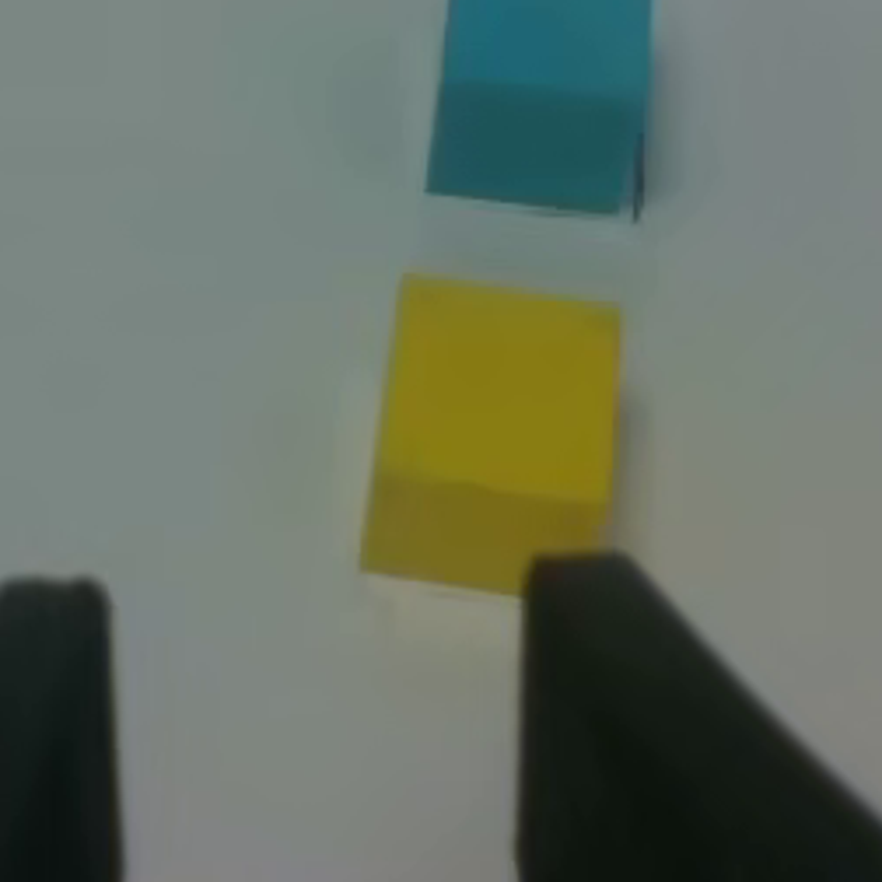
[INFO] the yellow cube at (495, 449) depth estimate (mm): 361
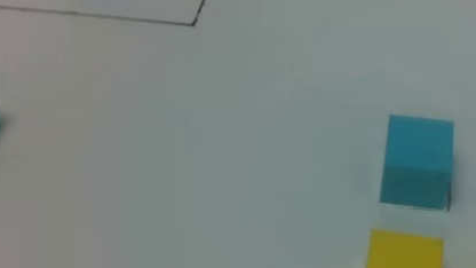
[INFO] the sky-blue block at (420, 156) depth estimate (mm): 414
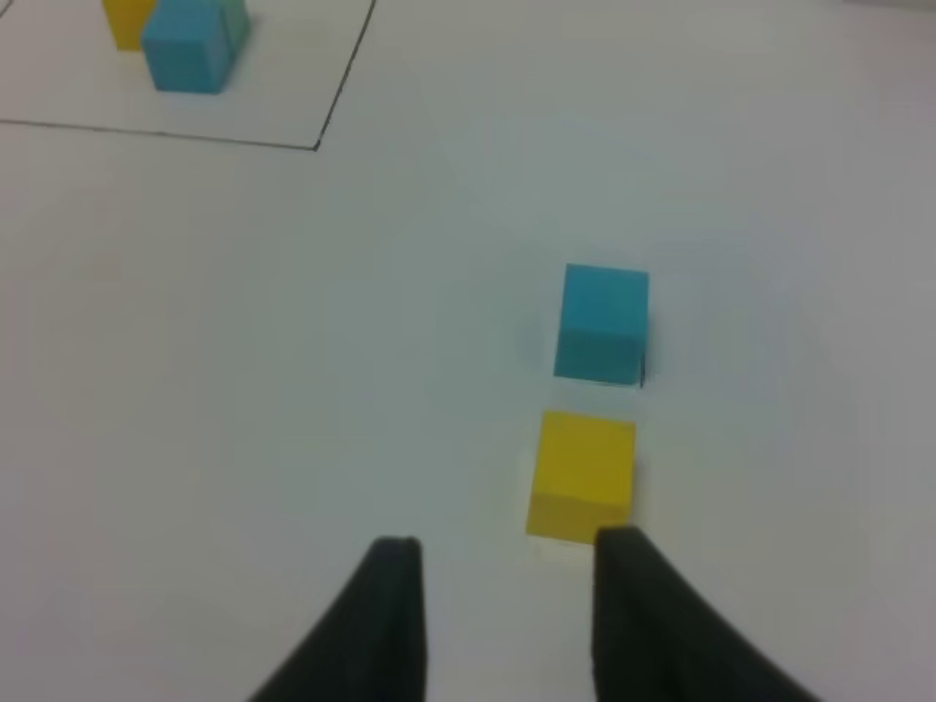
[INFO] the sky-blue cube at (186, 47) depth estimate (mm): 555
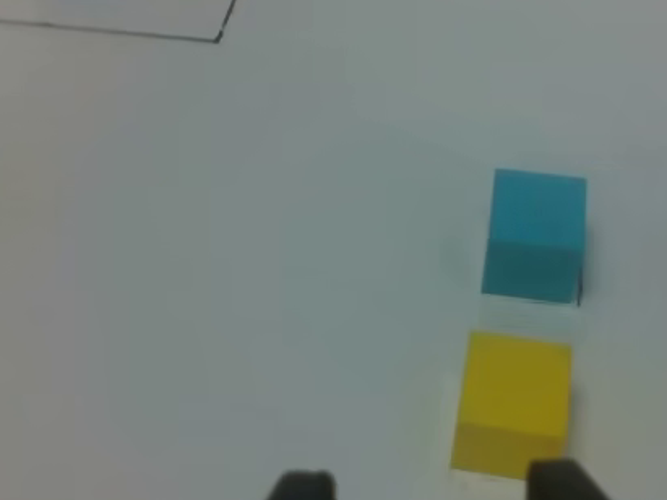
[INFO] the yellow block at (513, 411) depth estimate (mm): 361
